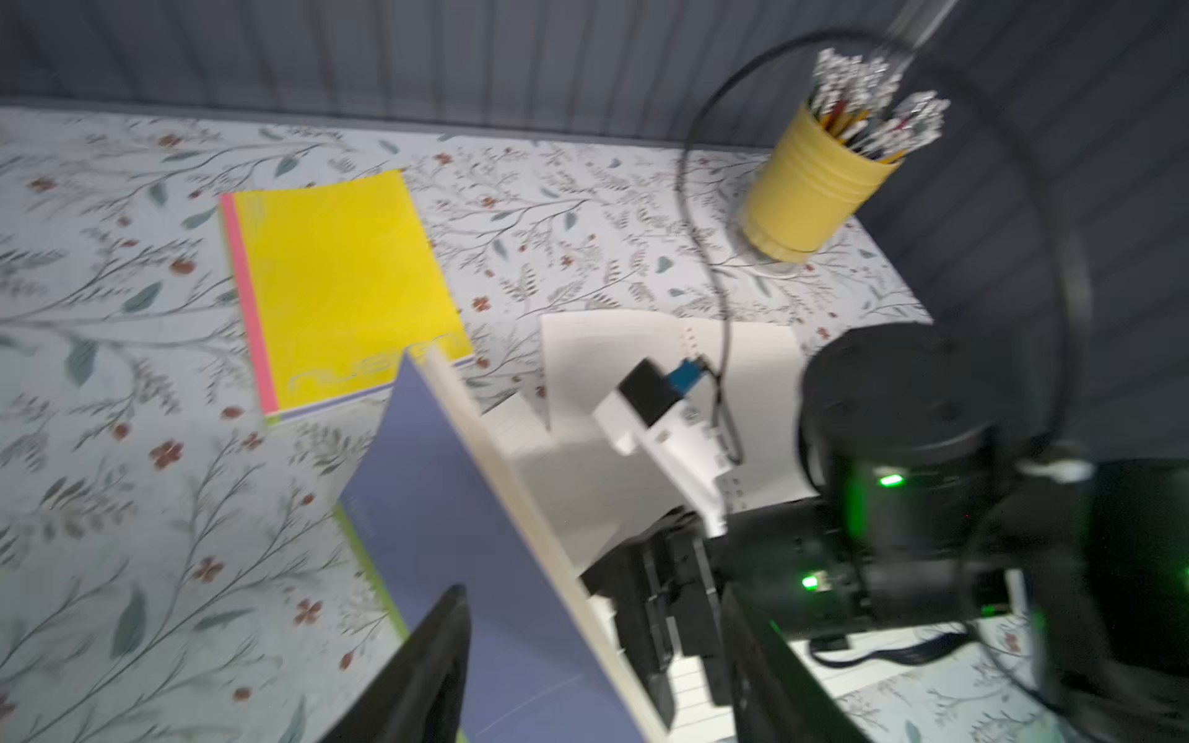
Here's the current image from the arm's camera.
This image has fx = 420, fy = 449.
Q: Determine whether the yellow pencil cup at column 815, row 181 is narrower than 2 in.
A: No.
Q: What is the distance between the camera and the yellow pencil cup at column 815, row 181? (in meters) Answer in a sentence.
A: From the viewpoint of this photo, the yellow pencil cup at column 815, row 181 is 0.430 m away.
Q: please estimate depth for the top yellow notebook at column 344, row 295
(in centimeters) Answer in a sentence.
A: Looking through the camera, the top yellow notebook at column 344, row 295 is about 34.8 cm away.
